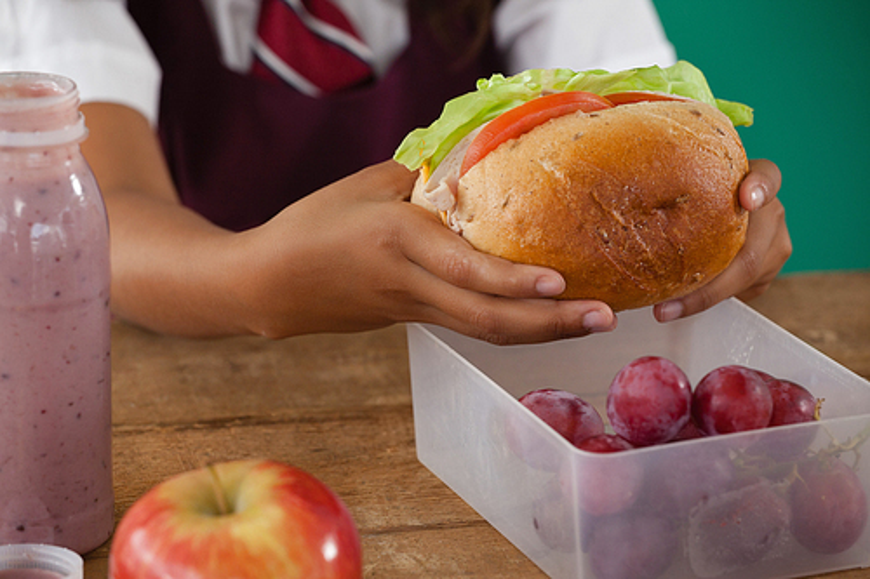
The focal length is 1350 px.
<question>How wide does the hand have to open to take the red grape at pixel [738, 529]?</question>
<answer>22 mm</answer>
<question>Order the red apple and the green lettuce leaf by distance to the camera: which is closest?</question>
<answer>the red apple</answer>
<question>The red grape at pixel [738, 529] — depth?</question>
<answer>391 mm</answer>
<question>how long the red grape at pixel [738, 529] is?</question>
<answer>33 mm</answer>
